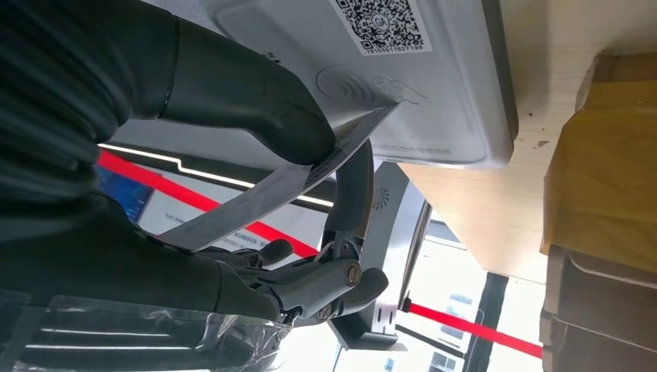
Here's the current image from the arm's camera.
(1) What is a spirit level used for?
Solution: A spirit level is used to check whether a surface is perfectly horizontal or vertical.
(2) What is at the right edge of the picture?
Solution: It is a stack of brown packages or boxes.
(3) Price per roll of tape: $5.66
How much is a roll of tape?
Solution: $5.66 per roll
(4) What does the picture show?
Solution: A black robotic gripper holds a thin card against a light-grey device with a contactless symbol, with a wooden surface and brown packages nearby.
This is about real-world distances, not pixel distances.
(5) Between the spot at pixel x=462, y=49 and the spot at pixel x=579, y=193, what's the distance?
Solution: 54 mm
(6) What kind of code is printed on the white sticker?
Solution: QR
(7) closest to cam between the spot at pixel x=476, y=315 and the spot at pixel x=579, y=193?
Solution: the spot at pixel x=579, y=193
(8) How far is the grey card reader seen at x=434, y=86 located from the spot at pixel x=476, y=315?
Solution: 3461 mm
